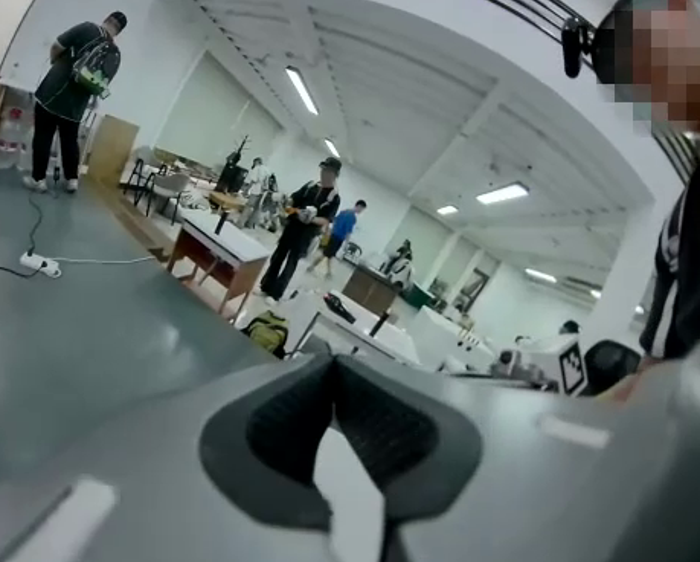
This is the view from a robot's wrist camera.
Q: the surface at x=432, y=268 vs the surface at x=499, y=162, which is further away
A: The surface at x=432, y=268
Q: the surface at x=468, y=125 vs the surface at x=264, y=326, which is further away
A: The surface at x=468, y=125
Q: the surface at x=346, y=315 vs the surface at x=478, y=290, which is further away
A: The surface at x=478, y=290
